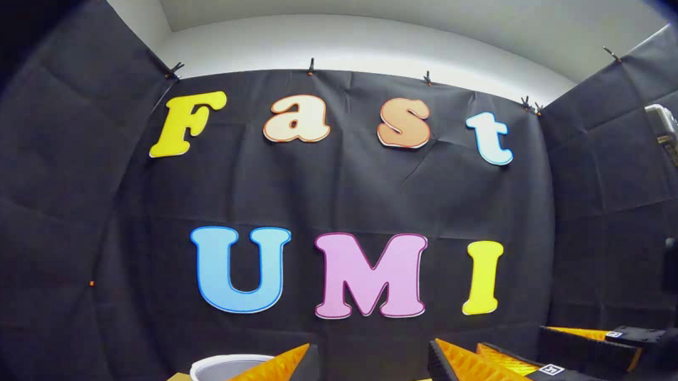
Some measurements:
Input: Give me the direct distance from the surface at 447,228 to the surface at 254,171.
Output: 44.3 cm
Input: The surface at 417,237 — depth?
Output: 54.6 cm
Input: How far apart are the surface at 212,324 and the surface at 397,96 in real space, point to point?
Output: 75.2 cm
